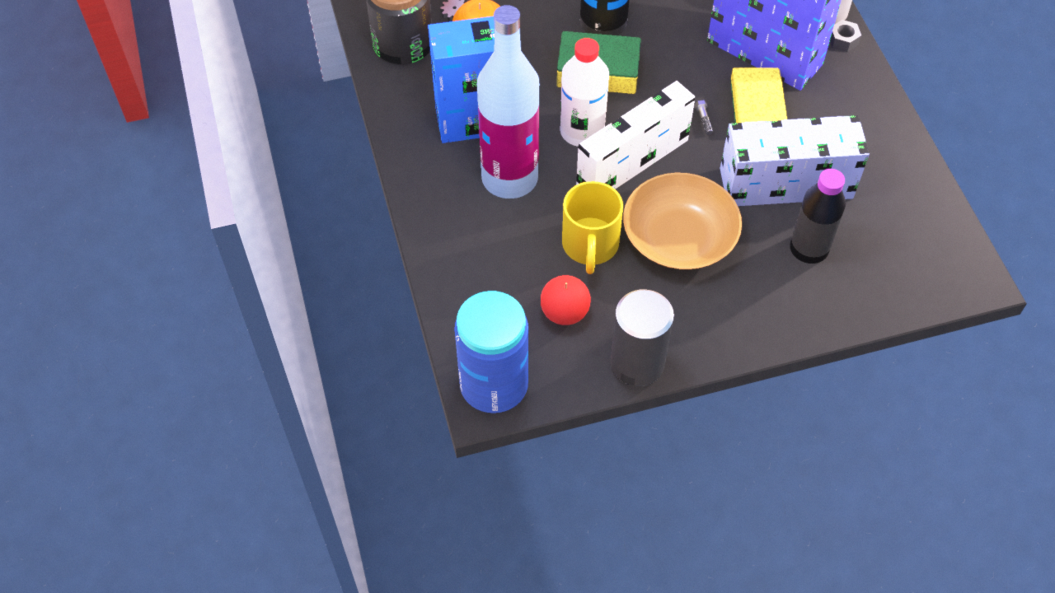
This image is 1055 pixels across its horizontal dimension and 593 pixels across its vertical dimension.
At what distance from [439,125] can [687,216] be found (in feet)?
1.172

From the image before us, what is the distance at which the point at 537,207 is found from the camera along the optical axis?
1691 millimetres

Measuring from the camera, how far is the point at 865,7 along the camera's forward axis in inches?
117.99

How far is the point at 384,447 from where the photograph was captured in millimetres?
2395

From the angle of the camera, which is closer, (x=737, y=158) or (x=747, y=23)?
(x=737, y=158)

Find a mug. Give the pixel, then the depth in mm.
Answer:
(592, 212), 1667 mm

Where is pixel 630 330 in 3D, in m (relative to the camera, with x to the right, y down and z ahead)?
(0.117, 0.039, 1.450)

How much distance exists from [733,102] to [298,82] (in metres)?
1.373

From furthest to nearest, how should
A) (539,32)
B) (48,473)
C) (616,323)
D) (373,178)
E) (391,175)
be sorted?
(373,178)
(48,473)
(539,32)
(391,175)
(616,323)

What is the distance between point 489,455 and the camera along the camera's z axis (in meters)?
2.386

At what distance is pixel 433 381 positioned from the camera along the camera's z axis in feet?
8.101

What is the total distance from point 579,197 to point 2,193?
1597mm

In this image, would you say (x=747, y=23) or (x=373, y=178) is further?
(x=373, y=178)

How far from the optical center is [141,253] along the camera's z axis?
2.628 m

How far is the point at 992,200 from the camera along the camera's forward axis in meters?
2.699

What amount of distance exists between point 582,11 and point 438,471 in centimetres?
93.7

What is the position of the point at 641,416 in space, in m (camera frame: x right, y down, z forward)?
(0.216, 0.227, 2.430)

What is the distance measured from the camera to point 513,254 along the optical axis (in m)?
1.651
